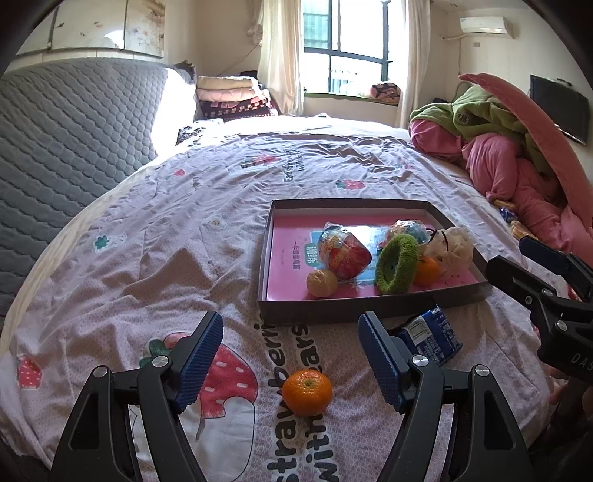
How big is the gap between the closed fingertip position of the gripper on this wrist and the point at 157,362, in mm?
80

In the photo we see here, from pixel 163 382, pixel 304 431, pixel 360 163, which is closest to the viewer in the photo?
pixel 163 382

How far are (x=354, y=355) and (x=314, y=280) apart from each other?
0.085 metres

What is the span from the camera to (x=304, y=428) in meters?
0.144

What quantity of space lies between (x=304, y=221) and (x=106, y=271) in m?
0.333

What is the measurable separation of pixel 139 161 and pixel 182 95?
0.756 m

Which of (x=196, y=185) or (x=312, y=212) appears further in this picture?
(x=196, y=185)

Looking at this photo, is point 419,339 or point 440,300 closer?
point 419,339

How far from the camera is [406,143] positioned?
0.844 m

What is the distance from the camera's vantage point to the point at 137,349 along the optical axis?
0.583ft

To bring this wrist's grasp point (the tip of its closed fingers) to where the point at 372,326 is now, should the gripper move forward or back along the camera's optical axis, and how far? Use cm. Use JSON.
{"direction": "back", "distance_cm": 3.1}

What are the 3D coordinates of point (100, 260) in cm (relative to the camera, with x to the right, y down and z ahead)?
(-31.7, 1.0, 27.7)

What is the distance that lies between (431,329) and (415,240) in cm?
9.2

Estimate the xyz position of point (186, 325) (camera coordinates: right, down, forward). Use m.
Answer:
(-0.111, 0.074, 0.213)

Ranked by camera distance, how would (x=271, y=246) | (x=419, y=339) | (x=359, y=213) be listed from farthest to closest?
(x=359, y=213) > (x=271, y=246) > (x=419, y=339)

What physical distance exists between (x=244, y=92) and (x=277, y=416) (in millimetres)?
1975

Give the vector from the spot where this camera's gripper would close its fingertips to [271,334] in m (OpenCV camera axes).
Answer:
(-0.021, 0.044, 0.085)

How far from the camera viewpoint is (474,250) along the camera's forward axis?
257mm

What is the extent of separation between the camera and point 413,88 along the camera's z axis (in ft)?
6.604

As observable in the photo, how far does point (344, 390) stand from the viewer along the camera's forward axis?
6.70 inches

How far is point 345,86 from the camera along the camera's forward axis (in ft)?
8.971

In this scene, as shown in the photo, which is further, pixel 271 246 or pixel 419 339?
pixel 271 246

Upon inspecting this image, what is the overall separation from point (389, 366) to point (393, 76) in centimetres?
373.4

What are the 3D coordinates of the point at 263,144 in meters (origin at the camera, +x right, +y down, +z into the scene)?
(-0.106, -0.397, 0.753)

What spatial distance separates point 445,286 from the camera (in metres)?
0.243

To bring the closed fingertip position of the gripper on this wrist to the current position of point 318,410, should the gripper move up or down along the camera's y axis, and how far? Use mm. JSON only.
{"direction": "down", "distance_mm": 84}

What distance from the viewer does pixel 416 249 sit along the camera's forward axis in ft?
0.663
